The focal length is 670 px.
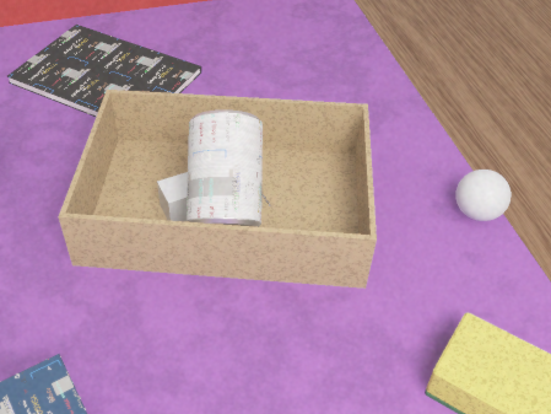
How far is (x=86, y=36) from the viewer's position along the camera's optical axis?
94.7cm

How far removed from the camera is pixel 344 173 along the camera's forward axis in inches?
30.82

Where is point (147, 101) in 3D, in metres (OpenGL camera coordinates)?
(-0.148, 0.122, -0.764)

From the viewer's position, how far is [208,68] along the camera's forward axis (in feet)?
3.024

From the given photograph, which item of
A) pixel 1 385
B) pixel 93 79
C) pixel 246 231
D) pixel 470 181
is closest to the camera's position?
pixel 1 385

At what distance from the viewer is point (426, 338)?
640 millimetres

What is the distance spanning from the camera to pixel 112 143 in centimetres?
78.2

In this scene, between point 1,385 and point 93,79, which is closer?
point 1,385

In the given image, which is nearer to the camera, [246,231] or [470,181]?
[246,231]

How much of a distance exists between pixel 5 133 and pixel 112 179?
17.0 centimetres

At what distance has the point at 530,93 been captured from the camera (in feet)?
6.489

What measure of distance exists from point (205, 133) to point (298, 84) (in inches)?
11.83

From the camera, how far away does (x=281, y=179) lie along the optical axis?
0.772m

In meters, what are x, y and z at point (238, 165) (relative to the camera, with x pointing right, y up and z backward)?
(-0.035, 0.040, -0.630)

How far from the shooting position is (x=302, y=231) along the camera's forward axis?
0.624m

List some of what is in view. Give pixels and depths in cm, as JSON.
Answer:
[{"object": "can", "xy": [225, 168], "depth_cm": 62.6}, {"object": "ball", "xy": [482, 194], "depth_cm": 70.6}, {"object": "book", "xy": [98, 69], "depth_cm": 89.3}]

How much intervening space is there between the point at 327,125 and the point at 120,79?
296 millimetres

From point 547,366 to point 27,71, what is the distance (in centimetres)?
71.5
